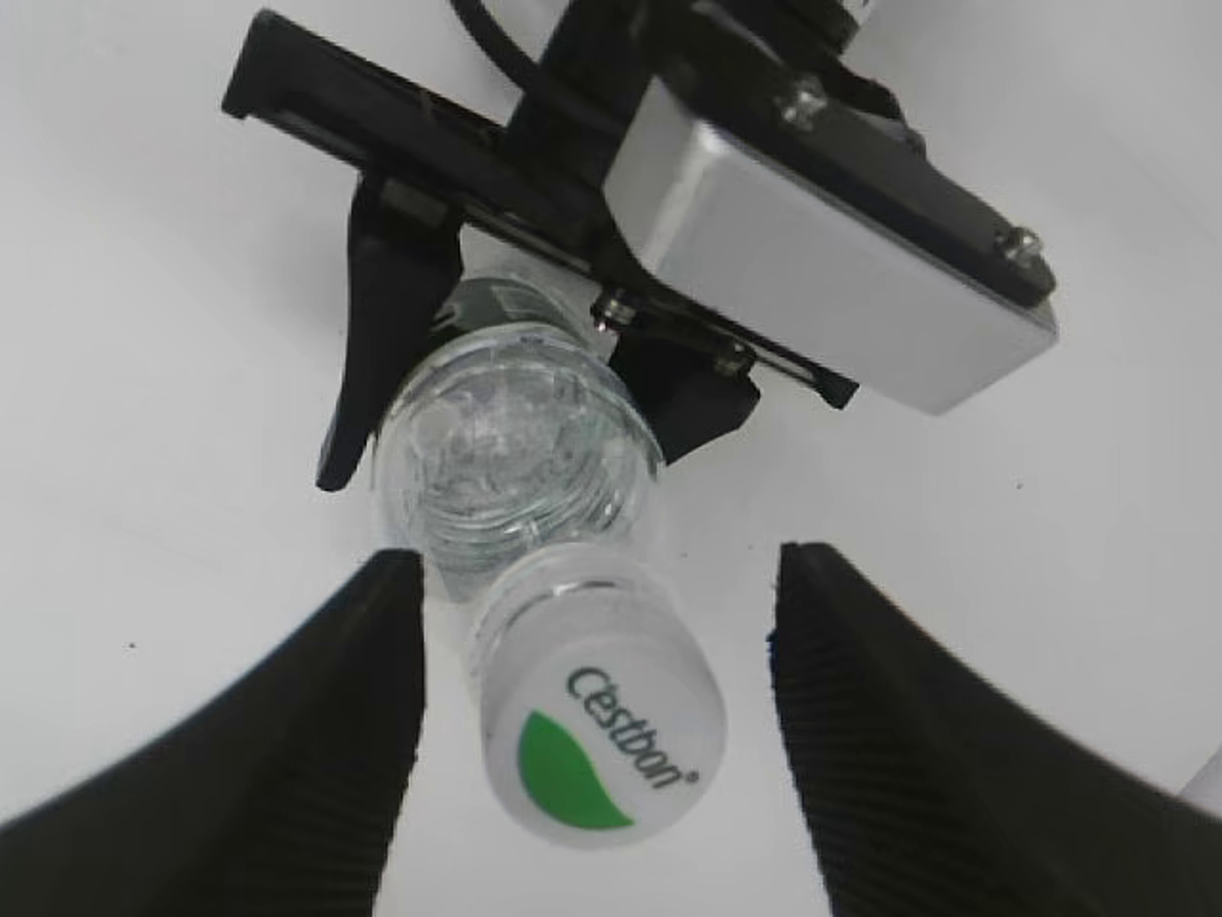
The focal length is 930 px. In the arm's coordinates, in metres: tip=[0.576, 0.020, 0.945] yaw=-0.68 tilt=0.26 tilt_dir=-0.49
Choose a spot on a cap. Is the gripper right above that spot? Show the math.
Cap: pixel (594, 715)
Spot straight below the gripper: (596, 600)
Offset right in the picture ≈ -0.001 m
Offset up in the picture ≈ -0.014 m
Picture right, in the arm's axes = (cos(yaw), sin(yaw)) = (cos(-0.68), sin(-0.68)) = (0.778, -0.629)
Picture up, in the arm's axes = (-sin(yaw), cos(yaw)) = (0.629, 0.778)
Move = offset right * picture right + offset up * picture up = -0.001 * (0.778, -0.629) + (-0.014) * (0.629, 0.778) = (-0.010, -0.010) m
Goal = tip + move = (0.576, 0.020) + (-0.010, -0.010) = (0.566, 0.010) m
Distance to move = sqrt((-0.010)^2 + (-0.010)^2) = 0.014 m
Lined up (within 0.02 m)? 0.014 < 0.02, so yes
